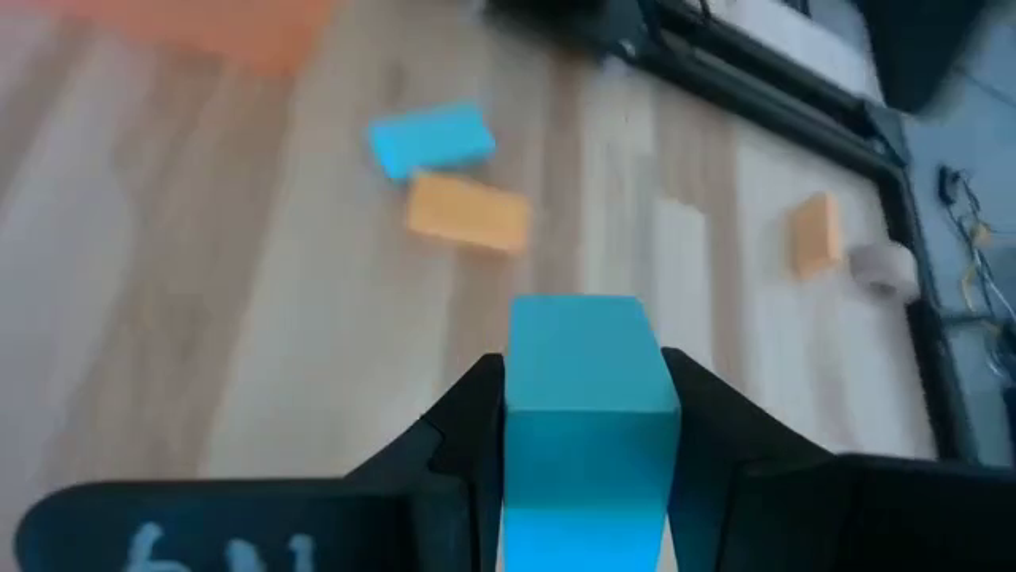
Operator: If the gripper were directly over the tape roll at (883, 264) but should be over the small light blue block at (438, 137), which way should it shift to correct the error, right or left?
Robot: Left
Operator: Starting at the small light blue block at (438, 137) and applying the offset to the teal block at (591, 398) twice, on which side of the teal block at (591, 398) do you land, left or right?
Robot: Right
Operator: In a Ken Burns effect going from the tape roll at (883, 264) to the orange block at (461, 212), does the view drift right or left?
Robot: Left
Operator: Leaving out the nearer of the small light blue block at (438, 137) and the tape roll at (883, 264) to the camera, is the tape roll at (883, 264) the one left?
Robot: Yes
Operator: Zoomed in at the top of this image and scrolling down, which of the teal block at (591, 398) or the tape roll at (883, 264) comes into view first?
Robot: The tape roll
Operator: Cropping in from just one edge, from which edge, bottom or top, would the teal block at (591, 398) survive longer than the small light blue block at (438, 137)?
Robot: Top
